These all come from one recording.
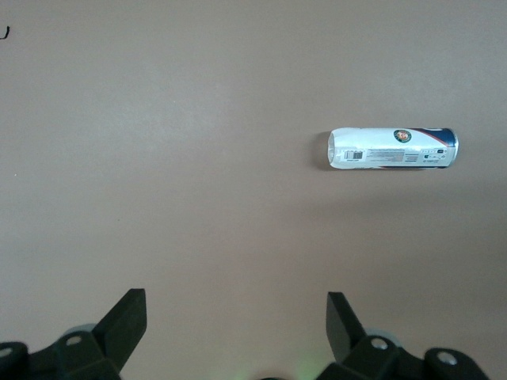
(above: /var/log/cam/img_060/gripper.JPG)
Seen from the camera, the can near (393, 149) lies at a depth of fifty-three centimetres.
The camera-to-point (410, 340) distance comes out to sixty-eight centimetres.
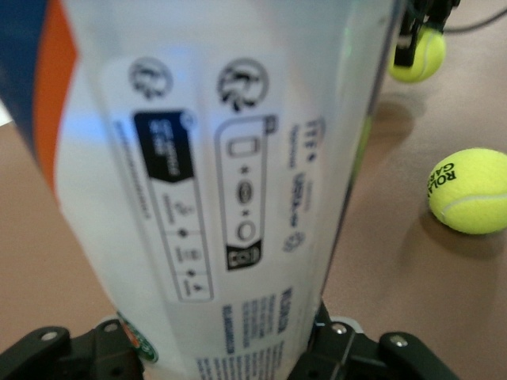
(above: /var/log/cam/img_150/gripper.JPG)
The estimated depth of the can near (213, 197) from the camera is five centimetres.
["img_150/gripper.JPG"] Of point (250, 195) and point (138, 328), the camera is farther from point (138, 328).
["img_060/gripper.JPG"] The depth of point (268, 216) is sixty-three centimetres.
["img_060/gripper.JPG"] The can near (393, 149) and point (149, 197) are forty-eight centimetres apart.
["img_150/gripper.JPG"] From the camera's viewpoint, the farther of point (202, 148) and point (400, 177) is point (400, 177).
